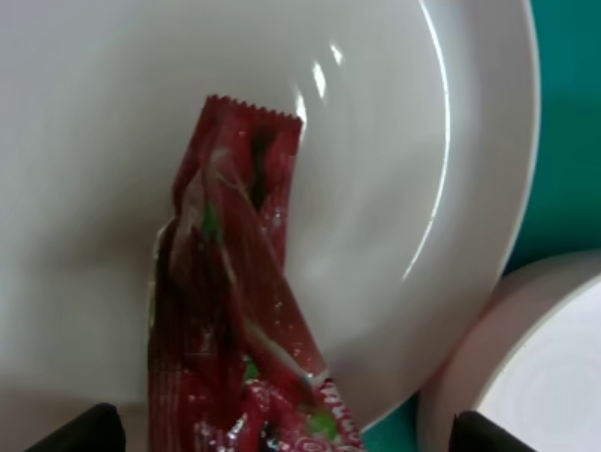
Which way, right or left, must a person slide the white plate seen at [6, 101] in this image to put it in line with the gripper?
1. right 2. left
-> 1. right
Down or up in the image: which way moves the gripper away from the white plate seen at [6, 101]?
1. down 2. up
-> 1. down
